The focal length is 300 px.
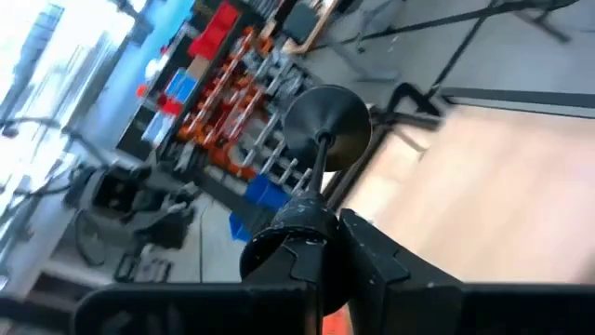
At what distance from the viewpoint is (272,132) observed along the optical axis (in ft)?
7.481

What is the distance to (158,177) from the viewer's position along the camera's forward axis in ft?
1.145

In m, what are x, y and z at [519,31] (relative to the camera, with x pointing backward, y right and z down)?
(-1.624, 1.195, -0.751)

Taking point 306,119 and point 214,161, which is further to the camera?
point 214,161

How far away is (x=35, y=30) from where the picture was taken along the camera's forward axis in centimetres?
377.8

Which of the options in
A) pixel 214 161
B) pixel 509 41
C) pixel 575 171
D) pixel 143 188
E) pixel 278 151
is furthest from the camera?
pixel 214 161

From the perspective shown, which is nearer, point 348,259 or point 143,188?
point 348,259

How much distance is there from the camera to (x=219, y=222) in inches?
163.79

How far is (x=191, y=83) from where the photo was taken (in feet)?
6.907

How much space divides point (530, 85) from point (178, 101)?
2.095 m

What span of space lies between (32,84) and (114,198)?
514.7 cm

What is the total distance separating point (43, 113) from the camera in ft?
13.741

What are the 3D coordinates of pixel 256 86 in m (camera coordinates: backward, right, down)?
(-2.195, -0.313, -0.606)

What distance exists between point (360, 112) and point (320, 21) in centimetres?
217.0

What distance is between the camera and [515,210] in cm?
25.6

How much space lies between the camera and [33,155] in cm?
431.4

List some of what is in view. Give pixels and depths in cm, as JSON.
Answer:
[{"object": "candle stick holder", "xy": [325, 131], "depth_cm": 17.7}]
